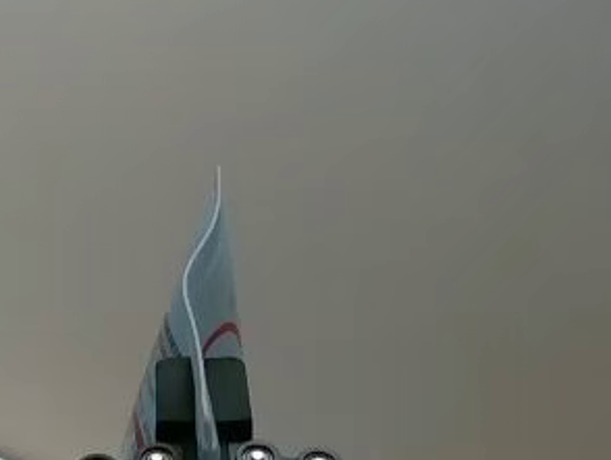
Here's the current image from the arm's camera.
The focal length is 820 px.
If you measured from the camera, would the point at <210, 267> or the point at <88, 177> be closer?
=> point at <210, 267>
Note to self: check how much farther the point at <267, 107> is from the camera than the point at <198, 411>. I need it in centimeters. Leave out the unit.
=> 29.8
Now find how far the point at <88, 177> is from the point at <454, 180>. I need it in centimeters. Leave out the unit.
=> 22.5
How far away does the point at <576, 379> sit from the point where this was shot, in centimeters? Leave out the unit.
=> 42.1
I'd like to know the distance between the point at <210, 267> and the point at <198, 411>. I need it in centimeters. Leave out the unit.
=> 3.3
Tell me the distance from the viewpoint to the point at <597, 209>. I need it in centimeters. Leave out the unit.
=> 40.6
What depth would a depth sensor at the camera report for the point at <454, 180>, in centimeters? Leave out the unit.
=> 42.6
